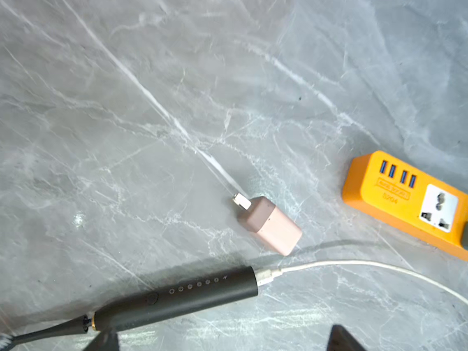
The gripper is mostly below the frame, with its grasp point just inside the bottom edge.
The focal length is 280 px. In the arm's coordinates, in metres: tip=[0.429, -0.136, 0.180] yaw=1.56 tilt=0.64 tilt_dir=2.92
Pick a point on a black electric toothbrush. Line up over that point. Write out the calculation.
Black electric toothbrush: pixel (181, 298)
Going straight down, the gripper lands at: (199, 272)
Offset right in the picture ≈ -0.016 m
Offset up in the picture ≈ -0.016 m
Picture right, in the arm's axes = (cos(yaw), sin(yaw)) = (cos(1.56), sin(1.56)) = (0.011, 1.000)
Picture up, in the arm's axes = (-sin(yaw), cos(yaw)) = (-1.000, 0.011)
Move = offset right × picture right + offset up × picture up = -0.016 × (0.011, 1.000) + (-0.016) × (-1.000, 0.011) = (0.016, -0.016) m
Goal = tip + move = (0.429, -0.136) + (0.016, -0.016) = (0.445, -0.152) m
Length of the move = √(0.016² + (-0.016)²) = 0.023 m
Lined up before the move (within 0.02 m)? 0.023 ≥ 0.02, so no
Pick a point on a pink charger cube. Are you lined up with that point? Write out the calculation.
Pink charger cube: pixel (271, 226)
Going straight down, the gripper lands at: (199, 272)
Offset right in the picture ≈ 0.055 m
Offset up in the picture ≈ 0.039 m
Picture right, in the arm's axes = (cos(yaw), sin(yaw)) = (cos(1.56), sin(1.56)) = (0.011, 1.000)
Picture up, in the arm's axes = (-sin(yaw), cos(yaw)) = (-1.000, 0.011)
Move = offset right × picture right + offset up × picture up = 0.055 × (0.011, 1.000) + 0.039 × (-1.000, 0.011) = (-0.038, 0.055) m
Goal = tip + move = (0.429, -0.136) + (-0.038, 0.055) = (0.391, -0.081) m
Length of the move = √((-0.038)² + 0.055²) = 0.067 m
Lined up (within 0.02 m)? 0.067 ≥ 0.02, so no
